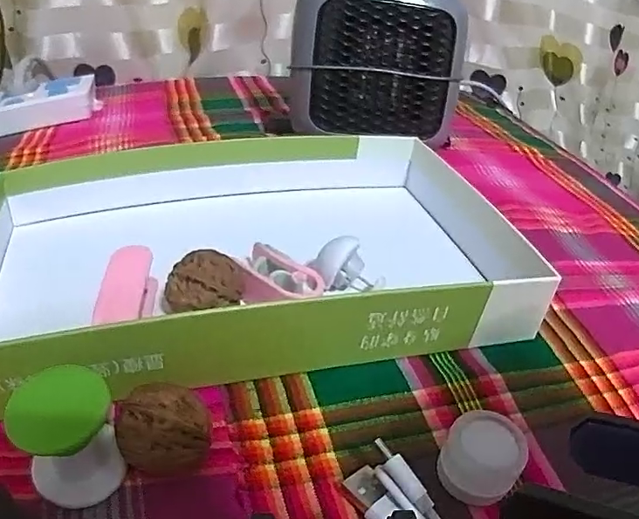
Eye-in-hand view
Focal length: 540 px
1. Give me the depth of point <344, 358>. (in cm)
Approx. 19.6 cm.
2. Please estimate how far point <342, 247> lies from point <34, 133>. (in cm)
Approx. 32.5 cm.
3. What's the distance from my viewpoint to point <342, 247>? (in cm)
Approx. 22.7 cm.
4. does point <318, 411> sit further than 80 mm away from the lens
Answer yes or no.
Yes.
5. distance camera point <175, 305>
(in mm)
Approx. 199 mm.
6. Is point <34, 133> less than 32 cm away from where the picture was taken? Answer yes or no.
No.
